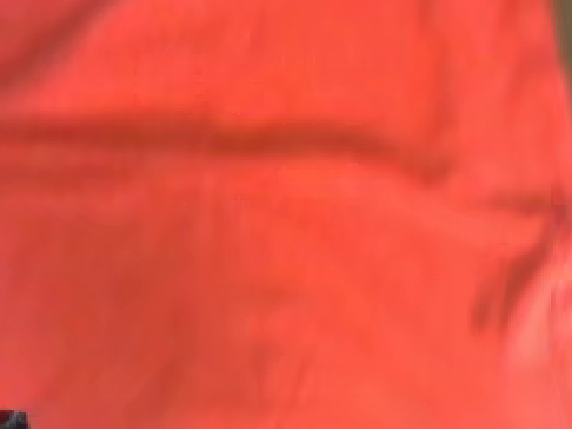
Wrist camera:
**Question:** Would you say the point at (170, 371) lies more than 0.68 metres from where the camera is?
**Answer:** no

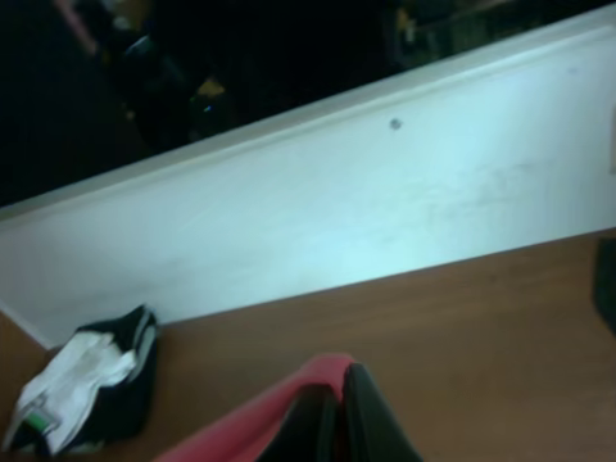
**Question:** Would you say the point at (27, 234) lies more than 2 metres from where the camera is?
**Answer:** no

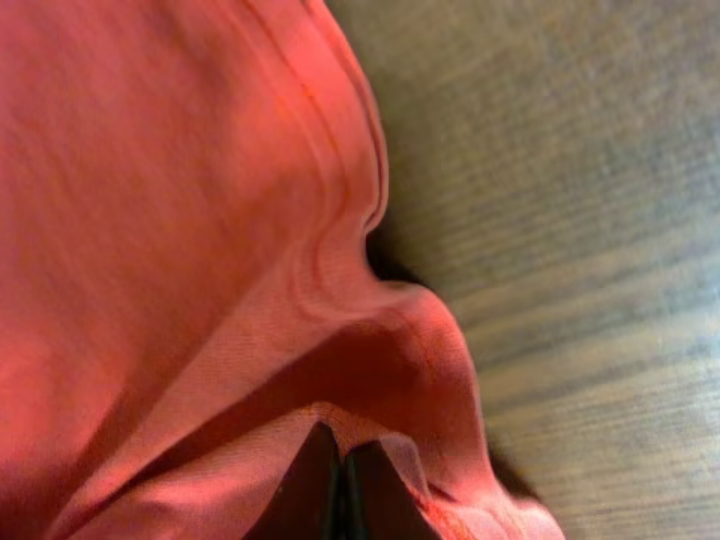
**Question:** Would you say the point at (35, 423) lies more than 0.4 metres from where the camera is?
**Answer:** no

